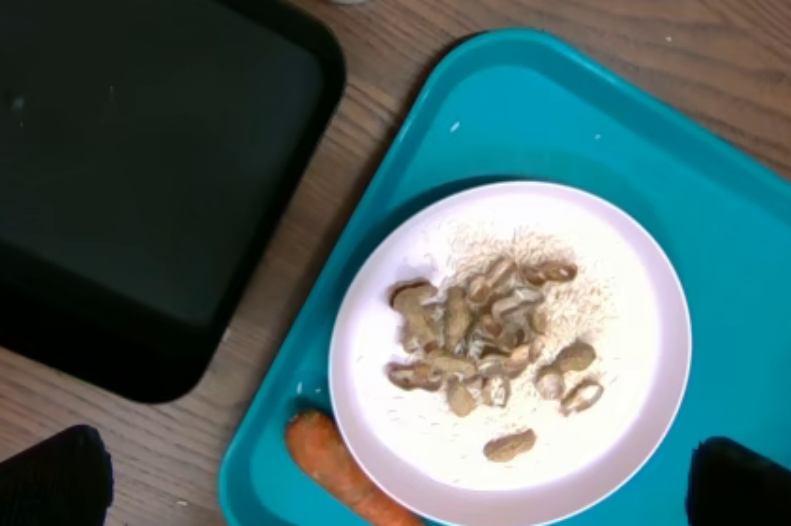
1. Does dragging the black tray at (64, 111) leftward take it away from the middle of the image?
yes
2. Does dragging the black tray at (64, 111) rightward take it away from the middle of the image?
no
